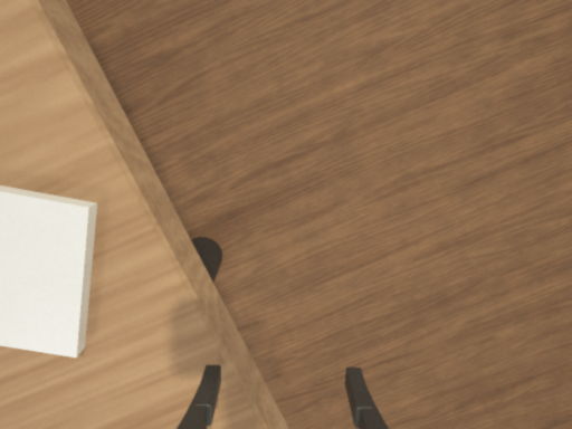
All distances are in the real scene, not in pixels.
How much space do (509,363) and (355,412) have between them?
1.062 m

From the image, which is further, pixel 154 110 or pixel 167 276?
pixel 154 110

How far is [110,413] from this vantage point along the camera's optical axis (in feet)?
0.591

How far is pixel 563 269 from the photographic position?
0.959 m

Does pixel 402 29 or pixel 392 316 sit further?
pixel 392 316

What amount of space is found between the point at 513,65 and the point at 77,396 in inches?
37.47

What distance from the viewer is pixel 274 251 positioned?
0.936 m

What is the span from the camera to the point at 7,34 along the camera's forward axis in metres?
0.142

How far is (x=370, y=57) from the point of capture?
2.748 feet

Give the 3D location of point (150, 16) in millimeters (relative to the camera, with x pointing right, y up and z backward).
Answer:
(-268, 392, -812)

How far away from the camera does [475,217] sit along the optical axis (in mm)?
924

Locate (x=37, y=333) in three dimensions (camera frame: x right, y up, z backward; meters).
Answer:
(-0.098, -0.047, -0.162)

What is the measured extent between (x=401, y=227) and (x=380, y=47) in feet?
1.265

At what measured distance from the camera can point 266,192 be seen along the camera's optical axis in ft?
2.961

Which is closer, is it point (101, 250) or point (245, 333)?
point (101, 250)

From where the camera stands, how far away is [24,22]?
0.463ft

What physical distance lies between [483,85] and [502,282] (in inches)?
17.75
